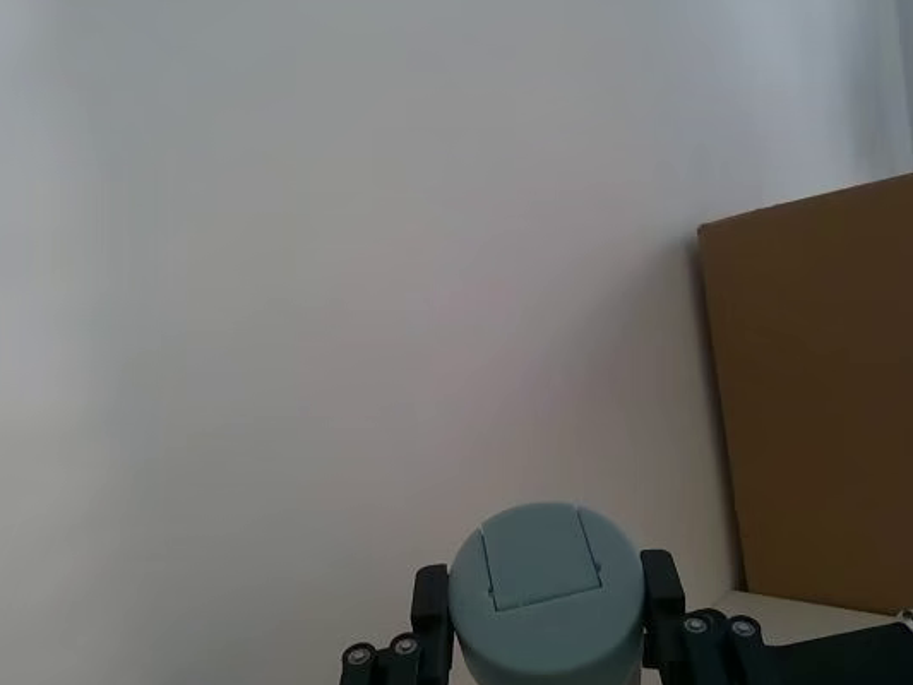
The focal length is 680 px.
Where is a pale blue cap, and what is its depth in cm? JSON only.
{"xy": [542, 601], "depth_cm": 17.4}
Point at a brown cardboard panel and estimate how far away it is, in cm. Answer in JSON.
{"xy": [859, 393], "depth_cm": 79.0}
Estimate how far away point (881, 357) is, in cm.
77.0
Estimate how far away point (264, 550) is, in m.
0.485
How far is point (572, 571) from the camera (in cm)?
17.9
